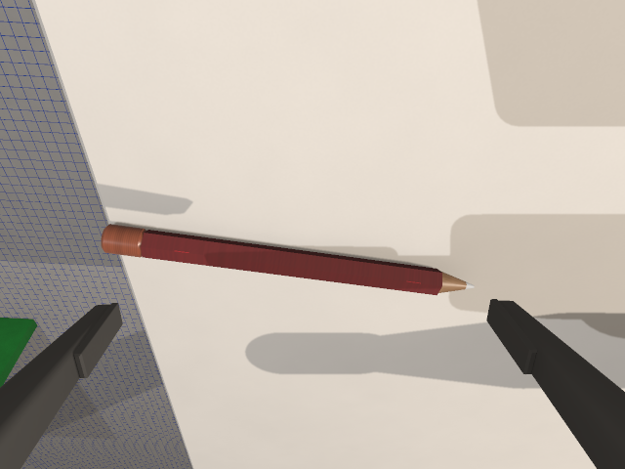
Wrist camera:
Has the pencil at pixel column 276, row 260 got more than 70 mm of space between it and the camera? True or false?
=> true
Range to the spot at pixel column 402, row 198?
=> The distance from the camera to the spot at pixel column 402, row 198 is 144 mm.
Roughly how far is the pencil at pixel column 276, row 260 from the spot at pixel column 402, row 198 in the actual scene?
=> The 3D distance between the pencil at pixel column 276, row 260 and the spot at pixel column 402, row 198 comes to 49 mm.
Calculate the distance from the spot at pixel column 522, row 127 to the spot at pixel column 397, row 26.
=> Straight-line distance, the spot at pixel column 522, row 127 to the spot at pixel column 397, row 26: 49 mm.
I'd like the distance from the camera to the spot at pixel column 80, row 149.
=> The depth of the spot at pixel column 80, row 149 is 1123 mm.
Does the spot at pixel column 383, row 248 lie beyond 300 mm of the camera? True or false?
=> false
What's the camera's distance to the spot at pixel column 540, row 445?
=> The range from the camera to the spot at pixel column 540, row 445 is 279 mm.
